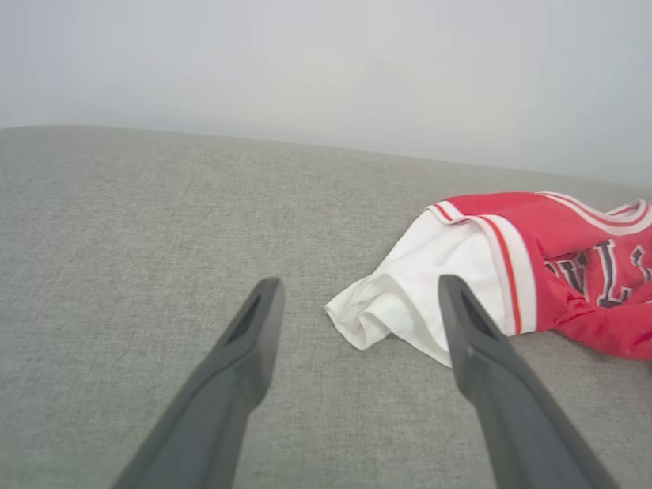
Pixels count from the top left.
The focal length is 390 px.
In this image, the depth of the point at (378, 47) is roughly 49 centimetres.
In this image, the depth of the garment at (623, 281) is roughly 24 centimetres.
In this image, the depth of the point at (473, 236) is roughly 23 centimetres.
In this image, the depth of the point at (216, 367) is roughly 8 centimetres.
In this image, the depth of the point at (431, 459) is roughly 18 centimetres.
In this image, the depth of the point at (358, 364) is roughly 21 centimetres.
